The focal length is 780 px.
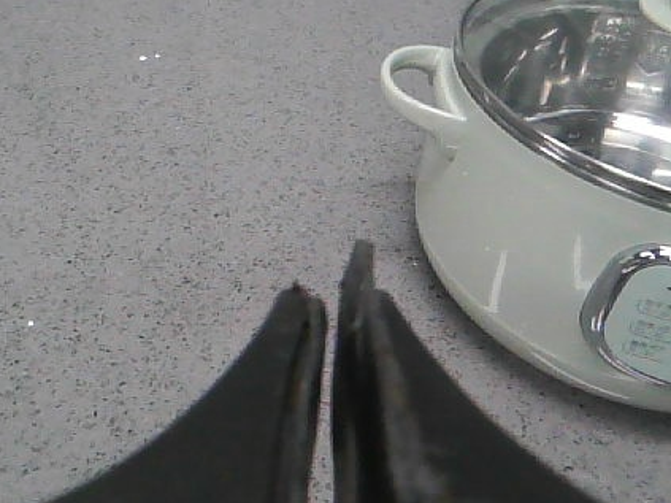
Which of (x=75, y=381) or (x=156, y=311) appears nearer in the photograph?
(x=75, y=381)

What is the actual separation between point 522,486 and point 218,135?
1.631 feet

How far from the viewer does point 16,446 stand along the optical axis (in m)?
0.359

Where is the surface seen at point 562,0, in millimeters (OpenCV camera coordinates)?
(133, -147, 443)

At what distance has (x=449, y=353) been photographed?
1.359ft

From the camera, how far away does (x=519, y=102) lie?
0.420 metres

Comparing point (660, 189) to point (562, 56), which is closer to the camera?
point (660, 189)

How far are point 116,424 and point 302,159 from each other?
0.226 meters

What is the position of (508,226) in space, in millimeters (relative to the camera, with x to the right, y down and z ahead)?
(79, -12, 353)

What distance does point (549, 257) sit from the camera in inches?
13.49

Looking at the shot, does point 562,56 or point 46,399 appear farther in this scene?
point 562,56

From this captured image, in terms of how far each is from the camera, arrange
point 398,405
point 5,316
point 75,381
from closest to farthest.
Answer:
point 398,405
point 75,381
point 5,316

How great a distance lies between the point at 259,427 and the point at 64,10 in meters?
0.668

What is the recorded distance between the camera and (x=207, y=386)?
0.389 meters

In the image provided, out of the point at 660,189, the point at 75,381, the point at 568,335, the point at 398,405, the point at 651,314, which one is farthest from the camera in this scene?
the point at 75,381

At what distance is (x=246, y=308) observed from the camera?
426 mm

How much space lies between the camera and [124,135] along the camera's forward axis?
0.536 meters

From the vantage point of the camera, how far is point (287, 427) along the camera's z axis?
0.082 m

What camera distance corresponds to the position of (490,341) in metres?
0.422

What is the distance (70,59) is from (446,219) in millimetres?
364

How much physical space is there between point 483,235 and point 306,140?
212mm

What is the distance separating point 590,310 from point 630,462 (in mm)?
85

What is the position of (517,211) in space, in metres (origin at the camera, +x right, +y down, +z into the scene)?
(0.081, -0.018, 0.346)
